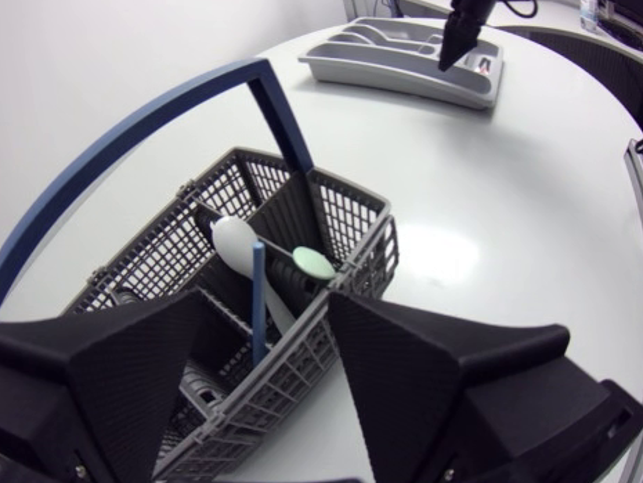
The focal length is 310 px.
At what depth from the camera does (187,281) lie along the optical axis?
0.577 ft

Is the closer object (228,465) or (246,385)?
(246,385)

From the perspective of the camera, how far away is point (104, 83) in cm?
43.6

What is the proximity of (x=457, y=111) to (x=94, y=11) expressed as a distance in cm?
66.4

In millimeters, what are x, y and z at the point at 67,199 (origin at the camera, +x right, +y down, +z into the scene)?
(-99, -15, 93)

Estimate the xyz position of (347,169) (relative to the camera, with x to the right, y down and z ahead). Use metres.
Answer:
(0.034, -0.089, 0.385)

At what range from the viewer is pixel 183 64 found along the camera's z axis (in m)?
0.582

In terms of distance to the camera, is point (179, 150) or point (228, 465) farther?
point (179, 150)

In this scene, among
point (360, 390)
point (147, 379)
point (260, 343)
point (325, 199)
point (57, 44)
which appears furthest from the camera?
point (57, 44)

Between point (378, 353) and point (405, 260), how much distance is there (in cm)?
22.8

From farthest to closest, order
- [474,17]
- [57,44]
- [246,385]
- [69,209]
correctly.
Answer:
[69,209] → [57,44] → [474,17] → [246,385]

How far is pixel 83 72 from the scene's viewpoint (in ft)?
1.270

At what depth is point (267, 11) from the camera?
74.5cm

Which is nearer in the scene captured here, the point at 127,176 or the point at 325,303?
the point at 325,303

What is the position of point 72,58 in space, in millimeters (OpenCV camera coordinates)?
(-430, -327, 354)

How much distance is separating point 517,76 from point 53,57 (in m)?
0.867

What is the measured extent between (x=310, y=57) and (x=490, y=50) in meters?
0.399

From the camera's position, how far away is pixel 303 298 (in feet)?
0.670

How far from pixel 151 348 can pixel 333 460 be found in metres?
0.204

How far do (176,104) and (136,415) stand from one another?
121mm

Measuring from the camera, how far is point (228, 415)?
13.1 cm

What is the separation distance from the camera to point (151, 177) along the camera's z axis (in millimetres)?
460

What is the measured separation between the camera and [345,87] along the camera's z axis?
0.515 meters
